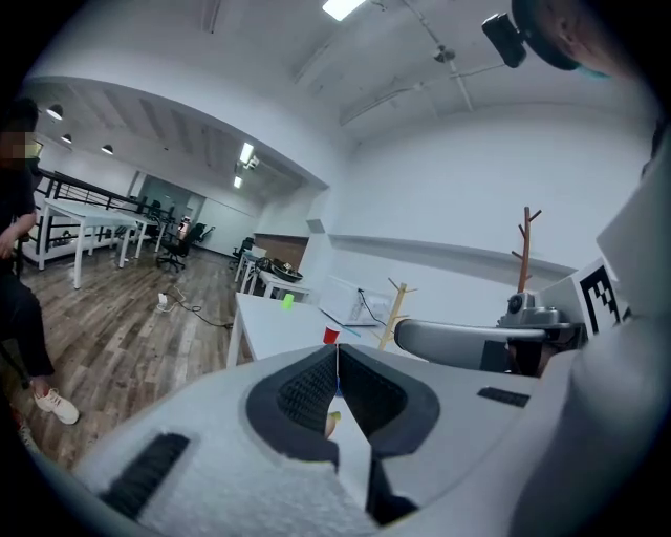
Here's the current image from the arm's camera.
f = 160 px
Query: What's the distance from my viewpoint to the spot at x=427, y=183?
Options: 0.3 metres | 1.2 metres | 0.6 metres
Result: 1.2 metres
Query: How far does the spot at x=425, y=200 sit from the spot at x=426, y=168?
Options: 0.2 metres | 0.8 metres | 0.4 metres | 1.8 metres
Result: 0.4 metres
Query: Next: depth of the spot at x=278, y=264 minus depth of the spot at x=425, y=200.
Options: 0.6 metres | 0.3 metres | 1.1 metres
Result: 0.6 metres
